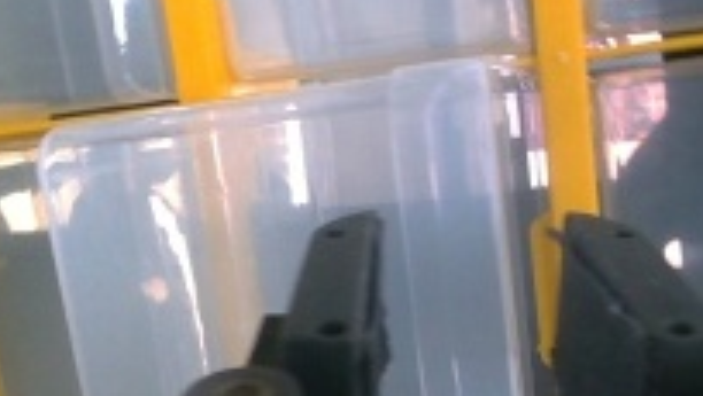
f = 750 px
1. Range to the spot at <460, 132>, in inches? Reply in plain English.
The spot at <460, 132> lies at roughly 6 inches from the camera.
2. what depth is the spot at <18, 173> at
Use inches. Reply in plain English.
The distance from the camera to the spot at <18, 173> comes out to 9 inches.
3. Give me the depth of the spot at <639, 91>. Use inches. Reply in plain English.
Seen from the camera, the spot at <639, 91> lies at a depth of 7 inches.
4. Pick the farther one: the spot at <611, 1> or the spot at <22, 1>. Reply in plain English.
Given the spot at <611, 1> and the spot at <22, 1>, the farther one from the lens is the spot at <22, 1>.
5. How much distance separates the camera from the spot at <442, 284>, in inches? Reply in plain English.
In this image, the depth of the spot at <442, 284> is roughly 6 inches.
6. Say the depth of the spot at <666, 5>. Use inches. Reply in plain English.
The depth at the spot at <666, 5> is 7 inches.
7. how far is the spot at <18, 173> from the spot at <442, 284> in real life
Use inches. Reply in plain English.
The distance separating the spot at <442, 284> and the spot at <18, 173> is roughly 6 inches.
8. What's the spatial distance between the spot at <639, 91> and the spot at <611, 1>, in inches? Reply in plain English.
From the spot at <639, 91> to the spot at <611, 1> it is 1 inch.
